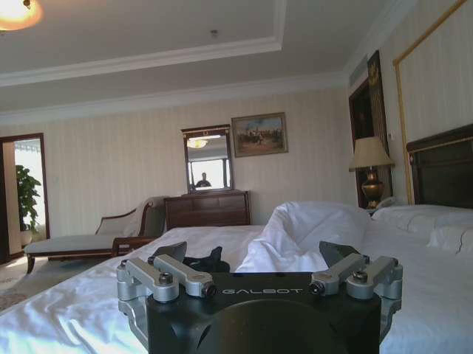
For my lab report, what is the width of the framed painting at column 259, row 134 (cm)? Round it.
75
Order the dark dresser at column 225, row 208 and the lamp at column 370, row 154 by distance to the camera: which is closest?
lamp
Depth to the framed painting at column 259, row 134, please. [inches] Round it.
168
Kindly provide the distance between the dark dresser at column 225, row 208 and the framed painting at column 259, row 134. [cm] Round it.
122
